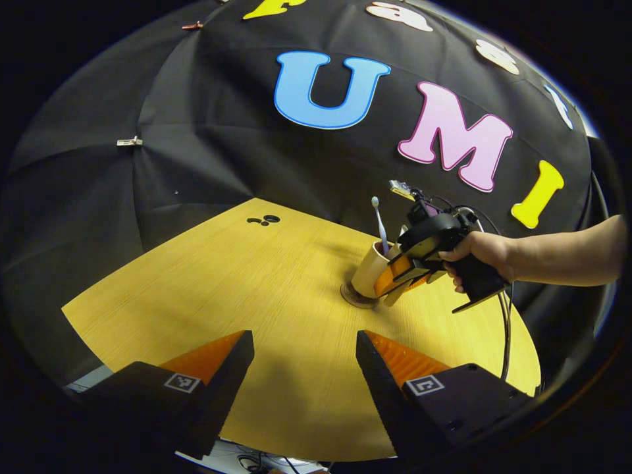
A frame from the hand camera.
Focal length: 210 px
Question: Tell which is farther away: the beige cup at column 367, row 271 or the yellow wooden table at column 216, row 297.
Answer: the beige cup

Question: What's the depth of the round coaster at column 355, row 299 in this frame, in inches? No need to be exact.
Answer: 16 in

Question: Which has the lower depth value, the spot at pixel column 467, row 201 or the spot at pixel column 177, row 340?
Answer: the spot at pixel column 177, row 340

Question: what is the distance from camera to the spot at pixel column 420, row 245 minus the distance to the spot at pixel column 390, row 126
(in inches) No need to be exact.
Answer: -10 in

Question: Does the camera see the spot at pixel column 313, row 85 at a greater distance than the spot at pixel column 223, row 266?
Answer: yes

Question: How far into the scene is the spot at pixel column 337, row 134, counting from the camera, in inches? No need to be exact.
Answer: 22 in

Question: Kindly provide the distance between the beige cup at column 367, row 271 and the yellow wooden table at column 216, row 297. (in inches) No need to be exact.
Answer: 11 in

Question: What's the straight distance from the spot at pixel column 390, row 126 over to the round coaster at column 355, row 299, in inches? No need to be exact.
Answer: 21 in

